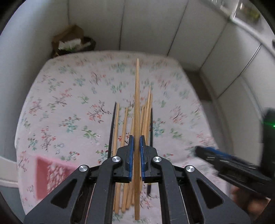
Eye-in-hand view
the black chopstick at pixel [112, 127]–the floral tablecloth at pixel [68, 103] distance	13.9 centimeters.
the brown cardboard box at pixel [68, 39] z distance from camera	41.5 centimeters.
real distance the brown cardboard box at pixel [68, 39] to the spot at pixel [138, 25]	47.2 centimeters.
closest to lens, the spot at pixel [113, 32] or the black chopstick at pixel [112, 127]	The black chopstick at pixel [112, 127].
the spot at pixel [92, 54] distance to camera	35.7 centimeters.
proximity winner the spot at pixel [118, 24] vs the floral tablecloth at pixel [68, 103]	The floral tablecloth at pixel [68, 103].
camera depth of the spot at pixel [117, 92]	28.4 centimeters.
